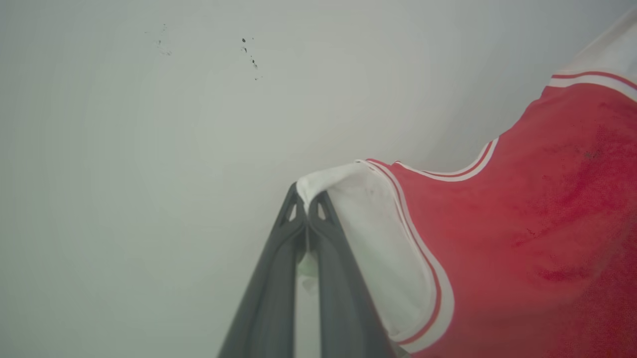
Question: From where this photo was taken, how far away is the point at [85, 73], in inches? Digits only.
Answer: 12.0

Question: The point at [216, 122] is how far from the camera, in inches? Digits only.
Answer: 14.4

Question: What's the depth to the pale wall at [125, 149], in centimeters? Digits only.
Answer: 33.6

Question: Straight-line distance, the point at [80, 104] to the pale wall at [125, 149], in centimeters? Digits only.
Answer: 7.7

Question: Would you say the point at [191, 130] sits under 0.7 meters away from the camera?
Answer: Yes.

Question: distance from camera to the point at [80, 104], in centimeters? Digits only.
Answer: 30.8

